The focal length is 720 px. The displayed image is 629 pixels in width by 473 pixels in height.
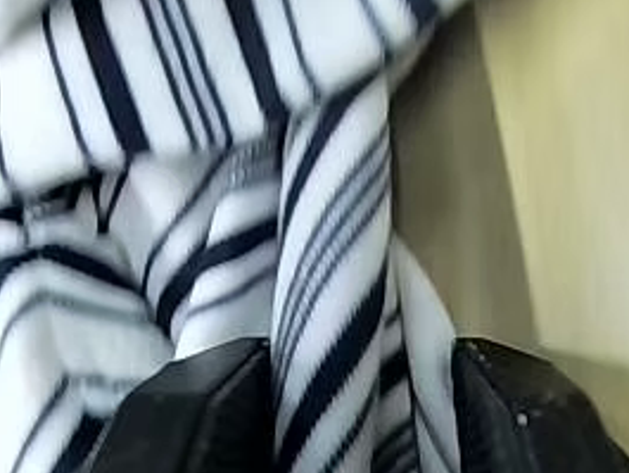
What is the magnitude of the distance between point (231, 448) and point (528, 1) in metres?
0.072

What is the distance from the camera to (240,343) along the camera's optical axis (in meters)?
0.090

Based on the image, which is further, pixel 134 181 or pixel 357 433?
pixel 134 181

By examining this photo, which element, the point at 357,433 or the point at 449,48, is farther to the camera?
the point at 449,48

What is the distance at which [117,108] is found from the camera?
0.344ft

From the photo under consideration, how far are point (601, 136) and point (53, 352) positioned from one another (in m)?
0.085

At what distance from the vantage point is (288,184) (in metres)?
0.098

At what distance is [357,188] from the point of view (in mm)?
94

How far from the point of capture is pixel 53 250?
4.77 inches

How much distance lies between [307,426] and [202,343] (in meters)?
0.027

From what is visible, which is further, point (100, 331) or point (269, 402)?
point (100, 331)

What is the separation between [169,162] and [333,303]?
0.038 m

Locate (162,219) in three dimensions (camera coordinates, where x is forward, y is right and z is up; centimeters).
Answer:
(11.5, -2.3, 0.2)

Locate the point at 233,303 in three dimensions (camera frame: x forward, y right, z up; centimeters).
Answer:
(10.5, -1.2, -1.0)

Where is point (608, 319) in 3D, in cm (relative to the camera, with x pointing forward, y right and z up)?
(8.7, 3.7, -1.0)

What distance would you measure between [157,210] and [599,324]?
68mm

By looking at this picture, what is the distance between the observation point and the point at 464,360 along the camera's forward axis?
0.270 feet

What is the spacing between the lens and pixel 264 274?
0.343 feet

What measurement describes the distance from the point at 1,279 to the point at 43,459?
31 millimetres

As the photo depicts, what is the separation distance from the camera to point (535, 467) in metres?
0.061

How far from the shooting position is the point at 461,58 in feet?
0.363
